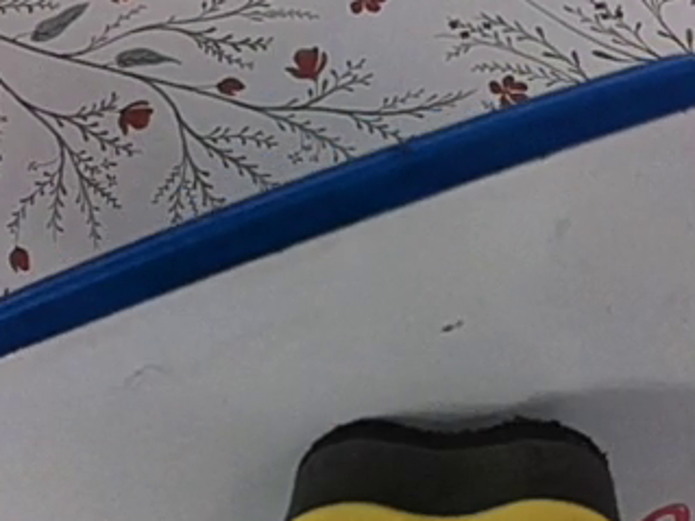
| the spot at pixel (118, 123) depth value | 29.5 cm |
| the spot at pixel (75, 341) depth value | 7.9 cm |
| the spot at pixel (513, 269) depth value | 8.1 cm |
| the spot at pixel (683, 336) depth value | 8.9 cm |
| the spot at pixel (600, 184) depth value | 7.8 cm |
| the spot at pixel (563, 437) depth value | 8.2 cm |
